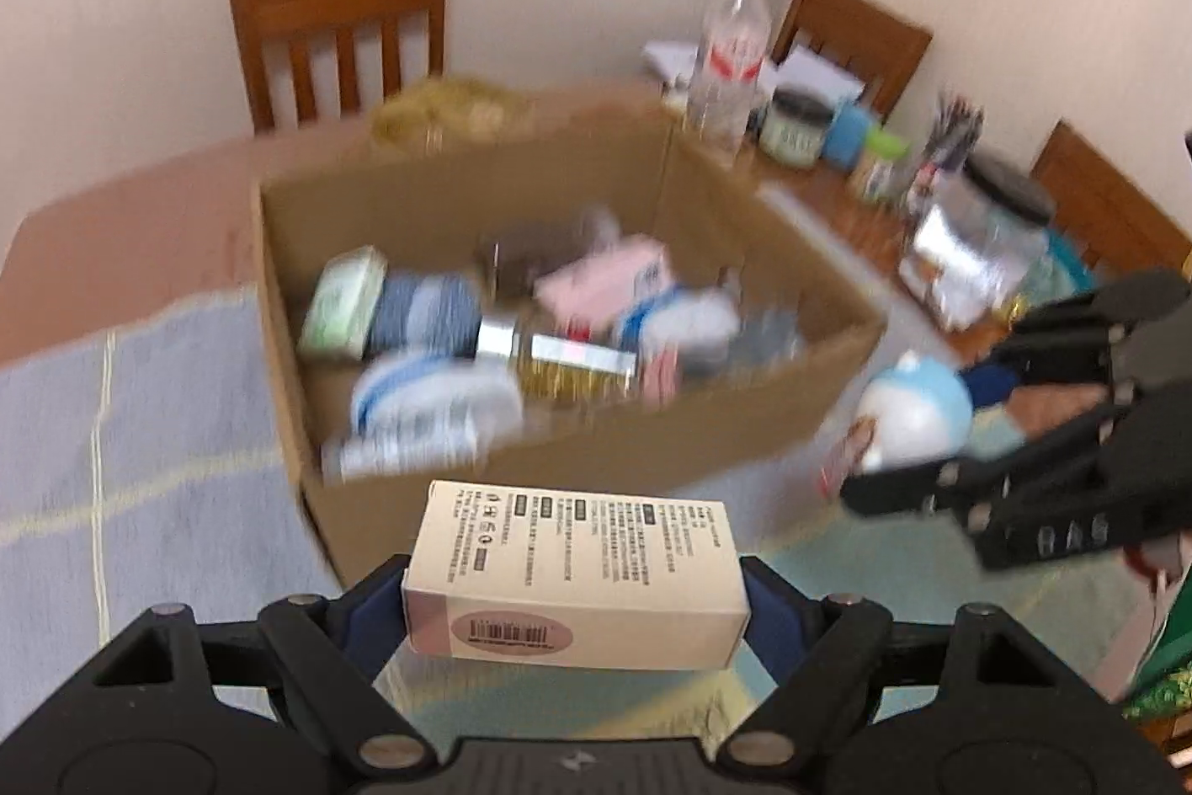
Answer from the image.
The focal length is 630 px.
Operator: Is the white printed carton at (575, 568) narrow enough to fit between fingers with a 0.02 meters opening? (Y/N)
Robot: N
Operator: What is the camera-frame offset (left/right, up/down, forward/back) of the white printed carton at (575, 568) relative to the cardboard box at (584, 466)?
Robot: left: 0.00 meters, down: 0.01 meters and back: 0.12 meters
